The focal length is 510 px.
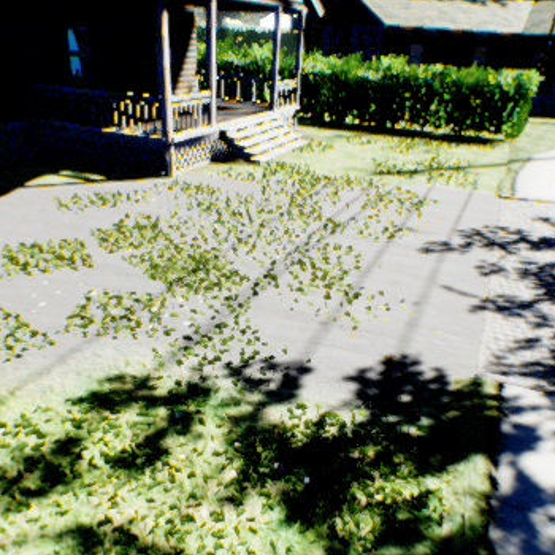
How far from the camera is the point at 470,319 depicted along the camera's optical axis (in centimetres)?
800

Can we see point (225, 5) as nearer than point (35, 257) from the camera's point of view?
No

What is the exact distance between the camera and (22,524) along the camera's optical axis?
4001 mm

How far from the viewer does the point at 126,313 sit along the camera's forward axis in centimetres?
753

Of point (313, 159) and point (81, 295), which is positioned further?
point (313, 159)

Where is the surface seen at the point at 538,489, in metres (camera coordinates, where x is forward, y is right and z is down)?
(4.61, 2.47, 2.02)

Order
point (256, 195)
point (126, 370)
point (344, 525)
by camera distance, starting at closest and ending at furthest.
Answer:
1. point (344, 525)
2. point (126, 370)
3. point (256, 195)

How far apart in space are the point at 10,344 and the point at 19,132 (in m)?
11.9

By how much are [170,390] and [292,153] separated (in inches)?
585

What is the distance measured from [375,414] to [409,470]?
35.3 inches

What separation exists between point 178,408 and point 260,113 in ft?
57.3

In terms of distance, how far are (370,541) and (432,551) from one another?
525mm

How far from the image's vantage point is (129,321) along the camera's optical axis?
729 centimetres

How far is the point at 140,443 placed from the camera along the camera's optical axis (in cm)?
491

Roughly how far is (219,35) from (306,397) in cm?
8877

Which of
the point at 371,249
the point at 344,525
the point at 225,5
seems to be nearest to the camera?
the point at 344,525

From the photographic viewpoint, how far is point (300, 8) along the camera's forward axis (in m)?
21.5

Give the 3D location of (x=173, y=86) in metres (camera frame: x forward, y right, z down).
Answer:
(23.08, -4.49, -7.96)

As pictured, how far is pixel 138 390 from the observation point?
581 centimetres

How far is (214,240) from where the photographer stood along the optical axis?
10.6 meters

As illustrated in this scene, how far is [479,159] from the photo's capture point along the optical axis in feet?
66.6

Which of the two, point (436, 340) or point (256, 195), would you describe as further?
point (256, 195)

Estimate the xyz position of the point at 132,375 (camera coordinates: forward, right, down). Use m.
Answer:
(6.05, -1.78, 1.22)
